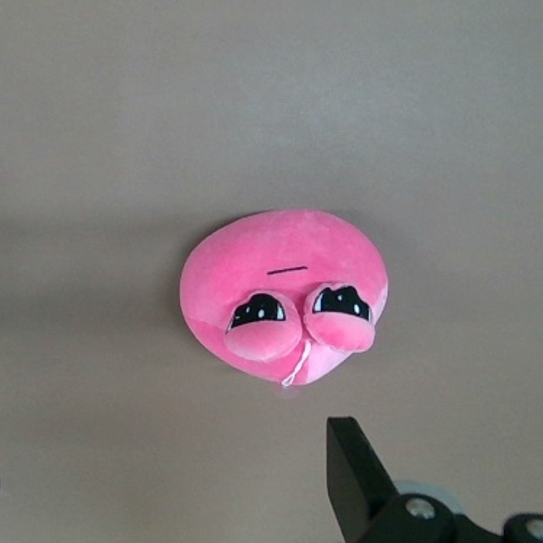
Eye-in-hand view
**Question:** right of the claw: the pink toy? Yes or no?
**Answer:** Yes.

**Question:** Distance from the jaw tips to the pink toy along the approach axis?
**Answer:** ~29.5 centimetres.

